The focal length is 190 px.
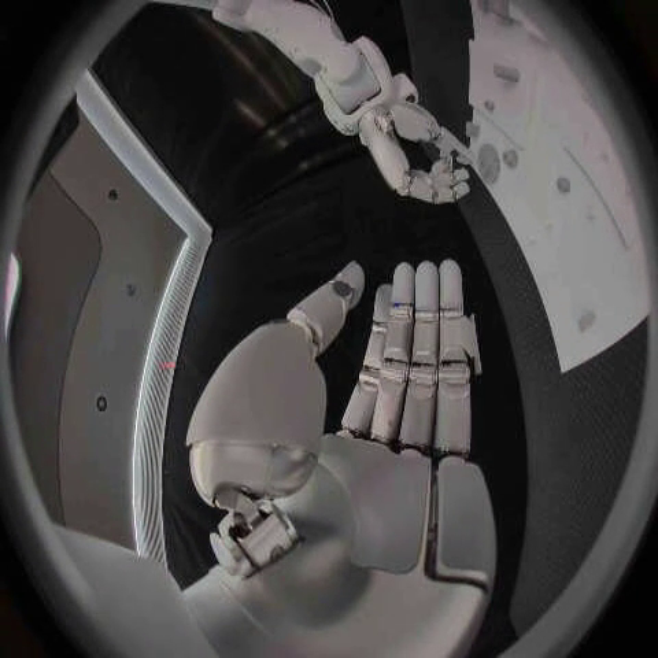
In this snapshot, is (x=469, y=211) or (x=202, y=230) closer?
(x=469, y=211)

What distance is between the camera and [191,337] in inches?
51.88

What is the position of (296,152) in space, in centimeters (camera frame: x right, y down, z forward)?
(-26.4, -105.2, 112.9)

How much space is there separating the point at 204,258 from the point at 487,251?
2.206 metres

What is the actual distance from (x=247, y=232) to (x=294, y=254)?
70.5 cm

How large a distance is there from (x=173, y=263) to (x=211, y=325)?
725mm

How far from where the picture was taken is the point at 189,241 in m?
1.462

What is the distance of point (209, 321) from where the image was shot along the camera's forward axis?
125.8 cm

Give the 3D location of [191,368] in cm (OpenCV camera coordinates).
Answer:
(-108.3, 22.8, 118.2)

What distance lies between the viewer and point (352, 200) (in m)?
1.008

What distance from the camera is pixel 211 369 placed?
3.497ft

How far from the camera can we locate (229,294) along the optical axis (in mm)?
1243

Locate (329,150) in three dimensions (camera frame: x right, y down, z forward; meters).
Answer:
(-0.021, -1.037, 1.103)

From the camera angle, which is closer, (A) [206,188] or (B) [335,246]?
(B) [335,246]

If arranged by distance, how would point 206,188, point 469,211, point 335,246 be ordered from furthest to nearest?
point 206,188, point 335,246, point 469,211

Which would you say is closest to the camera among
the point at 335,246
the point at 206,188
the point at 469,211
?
the point at 469,211

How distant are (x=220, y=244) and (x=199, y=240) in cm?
24.6

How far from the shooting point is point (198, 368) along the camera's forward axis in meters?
1.140

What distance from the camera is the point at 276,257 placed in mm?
1138

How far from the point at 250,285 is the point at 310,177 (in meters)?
0.844

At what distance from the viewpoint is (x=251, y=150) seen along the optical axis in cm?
108.5

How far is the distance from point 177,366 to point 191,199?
4.390 feet
